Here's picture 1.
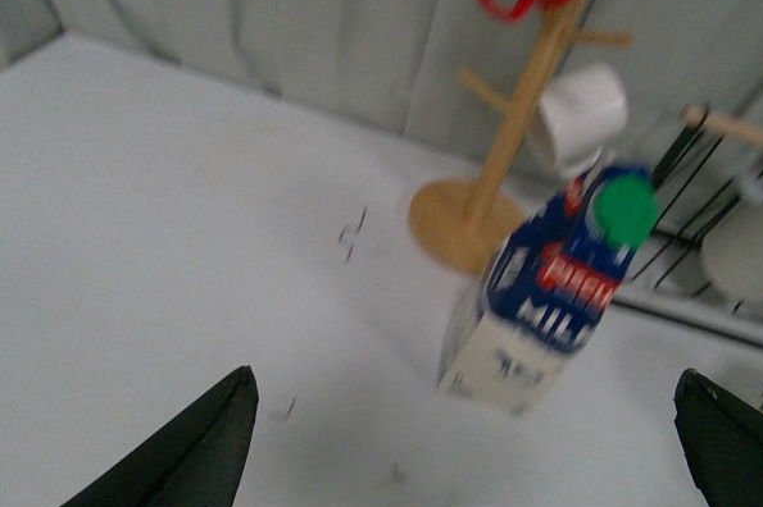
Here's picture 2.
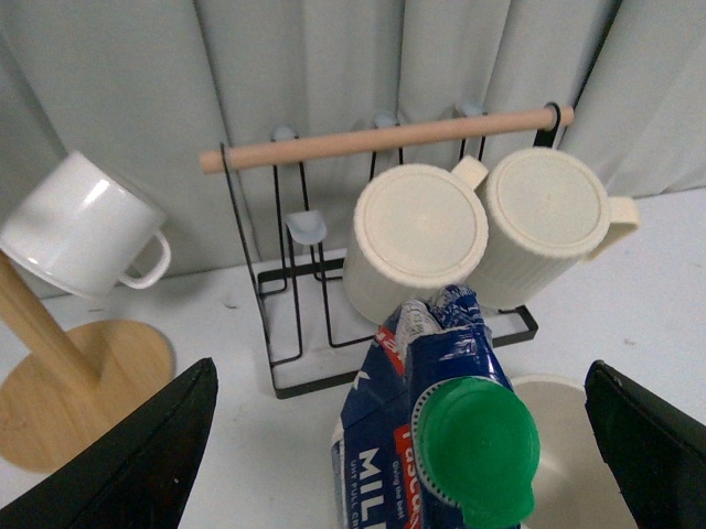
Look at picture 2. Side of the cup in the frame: left.
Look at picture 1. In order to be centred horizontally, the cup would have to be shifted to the left.
